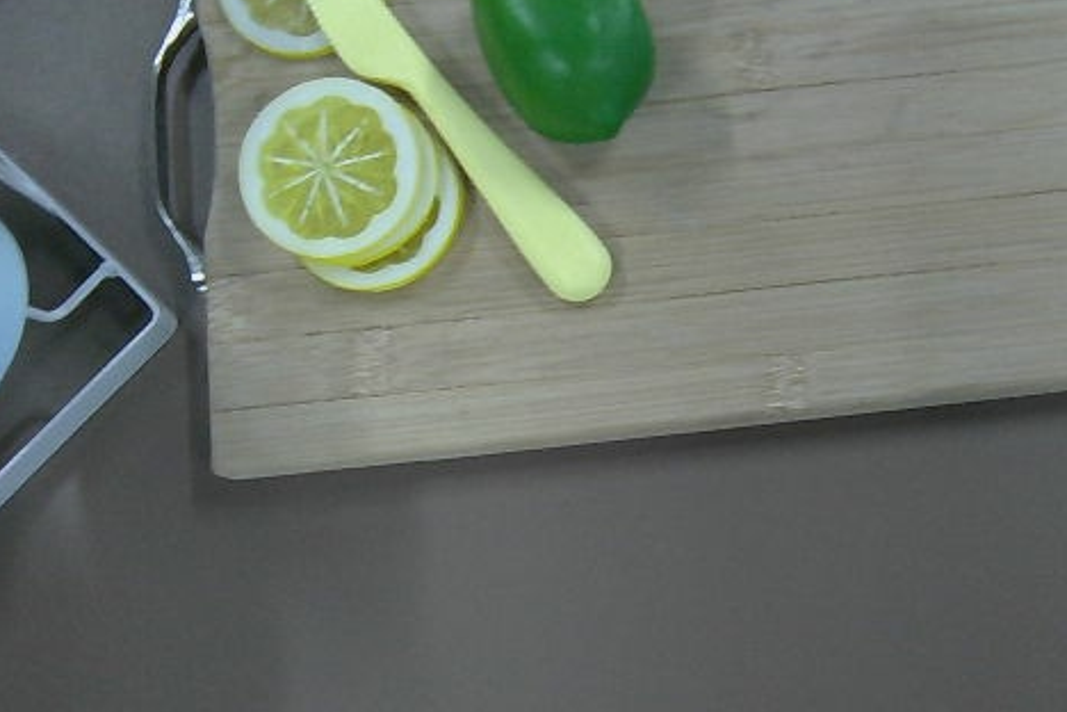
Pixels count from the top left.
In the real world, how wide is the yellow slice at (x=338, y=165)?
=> 6.1 cm
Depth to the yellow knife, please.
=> 34.6 cm
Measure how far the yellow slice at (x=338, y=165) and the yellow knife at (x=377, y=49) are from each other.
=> 4.4 cm
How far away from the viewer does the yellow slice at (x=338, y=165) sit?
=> 33.5 cm
